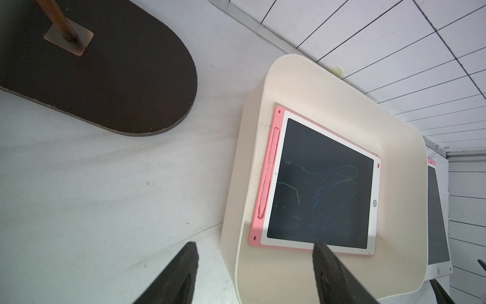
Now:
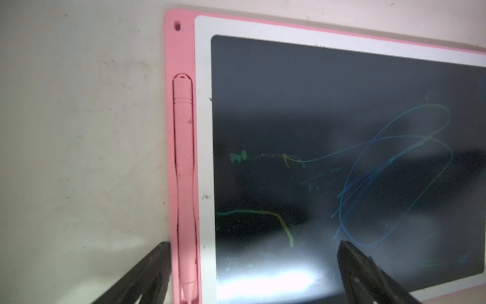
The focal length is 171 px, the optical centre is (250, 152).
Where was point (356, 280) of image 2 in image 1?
on the gripper
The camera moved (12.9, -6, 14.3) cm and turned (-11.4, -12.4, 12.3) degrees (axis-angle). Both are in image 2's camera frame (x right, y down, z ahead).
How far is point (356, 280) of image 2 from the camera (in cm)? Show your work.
Match in image 1: it moves with the camera, so can't triangulate
Estimated depth: about 7.2 cm
